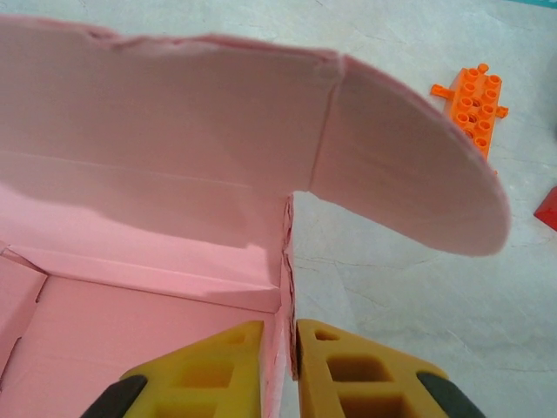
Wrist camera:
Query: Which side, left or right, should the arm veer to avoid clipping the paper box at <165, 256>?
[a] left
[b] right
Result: [b] right
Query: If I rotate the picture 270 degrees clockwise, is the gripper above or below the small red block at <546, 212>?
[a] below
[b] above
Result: [a] below
